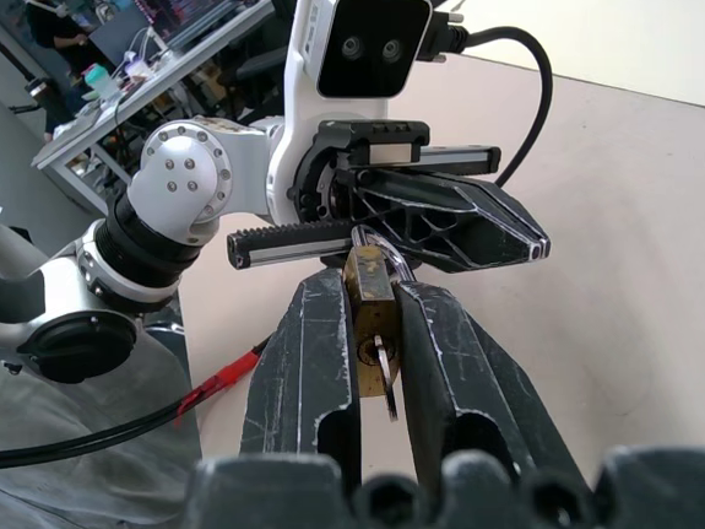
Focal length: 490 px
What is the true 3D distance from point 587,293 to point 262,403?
Roughly 227 mm.
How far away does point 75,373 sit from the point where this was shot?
Roughly 286 mm.
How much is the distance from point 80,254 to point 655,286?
Roughly 311 mm.
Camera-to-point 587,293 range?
Roughly 249 mm.
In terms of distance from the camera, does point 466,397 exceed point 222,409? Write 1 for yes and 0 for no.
0
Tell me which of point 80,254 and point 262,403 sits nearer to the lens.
Point 262,403.
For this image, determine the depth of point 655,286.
Roughly 235 mm.
